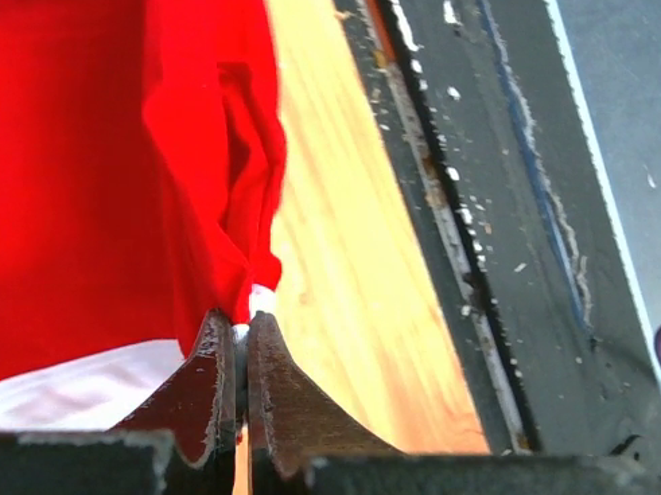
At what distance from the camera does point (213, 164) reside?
145 mm

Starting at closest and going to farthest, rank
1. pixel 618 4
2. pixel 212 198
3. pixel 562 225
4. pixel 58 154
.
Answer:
1. pixel 212 198
2. pixel 58 154
3. pixel 562 225
4. pixel 618 4

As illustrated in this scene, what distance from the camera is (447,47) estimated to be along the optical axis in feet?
1.058

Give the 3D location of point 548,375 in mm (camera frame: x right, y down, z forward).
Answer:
(125, 75, 358)

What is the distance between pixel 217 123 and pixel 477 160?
0.213 meters

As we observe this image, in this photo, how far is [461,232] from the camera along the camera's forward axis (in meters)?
0.329

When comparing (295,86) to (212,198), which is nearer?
(212,198)

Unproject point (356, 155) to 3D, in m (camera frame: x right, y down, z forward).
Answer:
(0.011, -0.044, 0.281)

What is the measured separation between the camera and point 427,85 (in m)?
0.313

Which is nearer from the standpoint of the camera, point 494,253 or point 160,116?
point 160,116

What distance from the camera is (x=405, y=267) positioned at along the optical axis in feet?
0.974

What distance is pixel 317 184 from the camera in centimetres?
26.7

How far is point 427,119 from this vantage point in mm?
315

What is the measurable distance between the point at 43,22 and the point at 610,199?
34.7 cm

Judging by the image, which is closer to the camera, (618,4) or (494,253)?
(494,253)

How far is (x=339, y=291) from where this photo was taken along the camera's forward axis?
0.272 metres

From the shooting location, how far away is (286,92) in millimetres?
259

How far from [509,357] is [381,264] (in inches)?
4.20

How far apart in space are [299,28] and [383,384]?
170 millimetres

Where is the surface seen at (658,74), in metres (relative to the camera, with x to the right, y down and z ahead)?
(0.227, -0.121, 0.441)

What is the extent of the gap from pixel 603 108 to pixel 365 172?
0.201 metres

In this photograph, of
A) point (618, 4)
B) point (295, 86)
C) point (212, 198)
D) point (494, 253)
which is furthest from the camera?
point (618, 4)

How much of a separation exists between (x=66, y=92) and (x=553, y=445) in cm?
32.5
